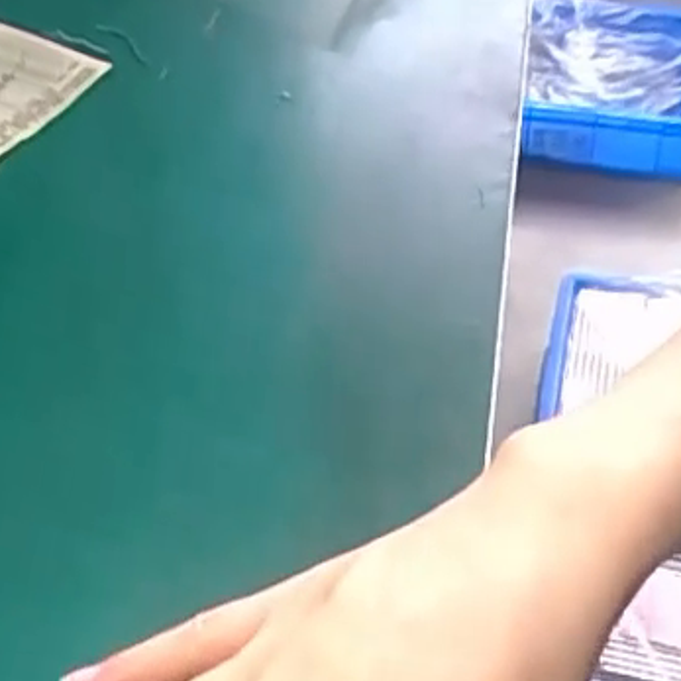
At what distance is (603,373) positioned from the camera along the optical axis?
1179 mm

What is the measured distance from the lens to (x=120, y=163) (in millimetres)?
470

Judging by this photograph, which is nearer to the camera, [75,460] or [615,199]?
[75,460]

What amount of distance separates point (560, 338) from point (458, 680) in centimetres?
101.5

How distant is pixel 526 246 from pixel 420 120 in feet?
3.203

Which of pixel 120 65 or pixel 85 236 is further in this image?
pixel 120 65

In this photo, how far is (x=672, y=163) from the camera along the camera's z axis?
158.5cm

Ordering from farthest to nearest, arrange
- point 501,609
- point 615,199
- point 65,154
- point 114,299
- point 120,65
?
point 615,199 > point 120,65 > point 65,154 > point 114,299 > point 501,609

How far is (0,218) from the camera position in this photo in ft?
1.472

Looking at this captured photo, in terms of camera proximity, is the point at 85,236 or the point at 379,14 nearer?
the point at 85,236

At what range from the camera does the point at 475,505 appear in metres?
0.293

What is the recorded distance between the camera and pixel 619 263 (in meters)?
1.500

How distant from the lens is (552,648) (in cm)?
27.2

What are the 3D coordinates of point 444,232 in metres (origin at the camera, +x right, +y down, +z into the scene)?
(0.042, -0.043, 0.444)

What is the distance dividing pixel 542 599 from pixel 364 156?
0.252 meters

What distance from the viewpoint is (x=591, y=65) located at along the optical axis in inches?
63.96

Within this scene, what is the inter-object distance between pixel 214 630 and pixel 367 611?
0.050 m

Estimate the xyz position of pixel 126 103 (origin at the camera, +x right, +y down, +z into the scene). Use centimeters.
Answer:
(-9.8, -10.9, 50.4)

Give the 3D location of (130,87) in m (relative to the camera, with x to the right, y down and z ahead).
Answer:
(-0.099, -0.120, 0.519)

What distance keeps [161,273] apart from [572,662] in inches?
9.11

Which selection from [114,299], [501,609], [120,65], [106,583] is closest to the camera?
[501,609]

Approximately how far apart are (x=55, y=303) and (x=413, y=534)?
193mm

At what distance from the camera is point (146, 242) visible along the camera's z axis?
0.450 m
